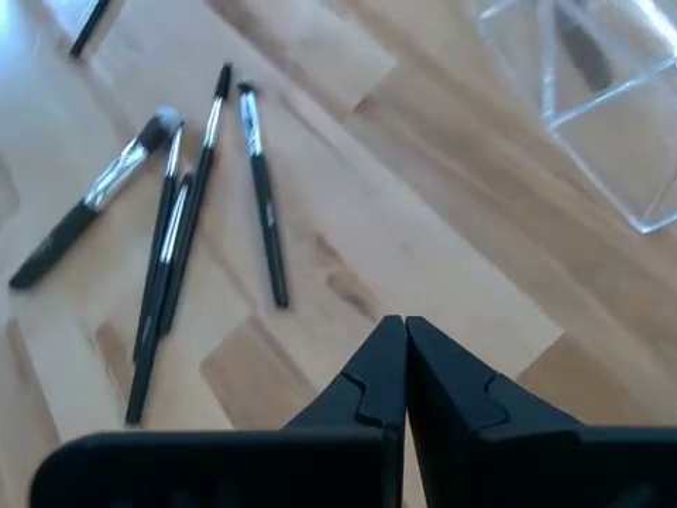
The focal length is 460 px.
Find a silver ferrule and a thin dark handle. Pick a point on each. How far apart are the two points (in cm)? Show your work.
Silver ferrule: pixel (247, 99), depth ≈ 25.6 cm
Thin dark handle: pixel (81, 216), depth ≈ 27.1 cm
Difference across the image ≈ 12.2 cm
Depth difference = 27.1 − 25.6 = 1.5 cm
Distance = √(difference across the image² + depth difference²) = √(12.2² + 1.5²) = 12.3 cm
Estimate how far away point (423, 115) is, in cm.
21.7
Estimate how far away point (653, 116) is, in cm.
17.9
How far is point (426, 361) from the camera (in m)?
0.08
